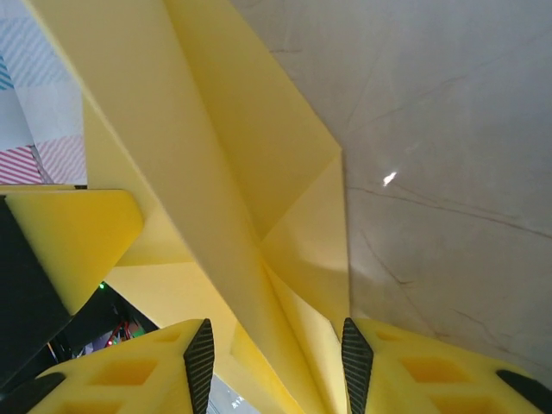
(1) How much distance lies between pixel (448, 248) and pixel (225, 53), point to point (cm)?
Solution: 7.9
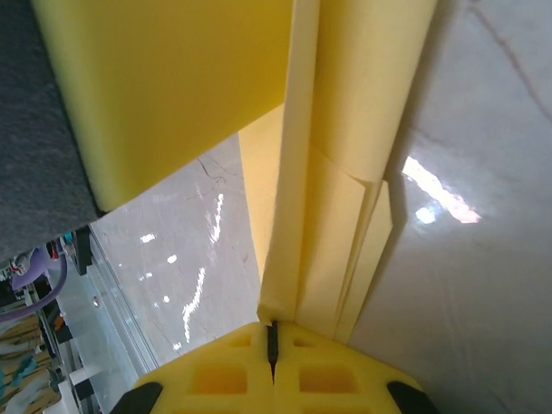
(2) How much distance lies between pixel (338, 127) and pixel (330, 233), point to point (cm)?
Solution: 2.0
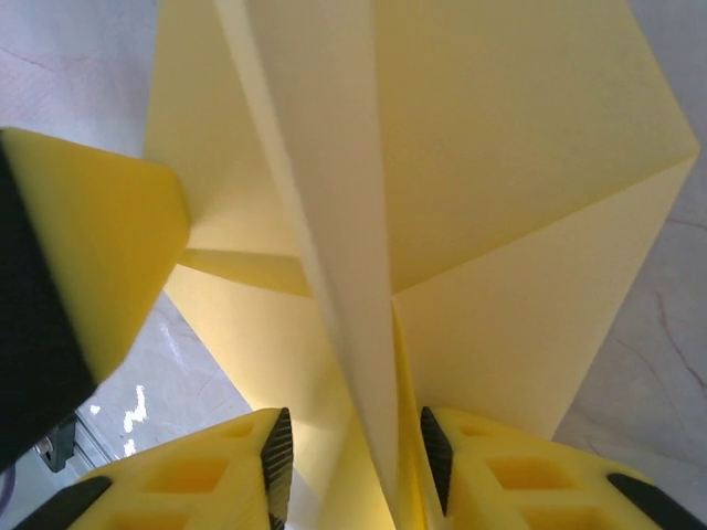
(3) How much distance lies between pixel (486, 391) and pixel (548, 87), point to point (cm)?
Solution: 5.9
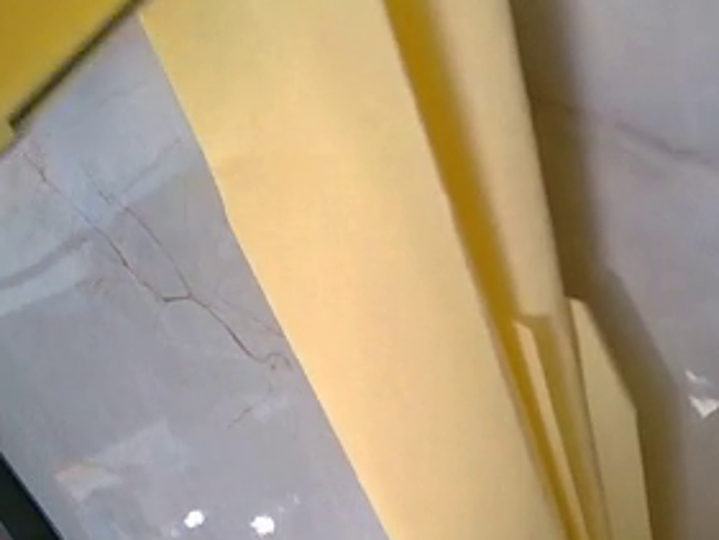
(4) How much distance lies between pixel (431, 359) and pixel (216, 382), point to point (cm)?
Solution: 5.5
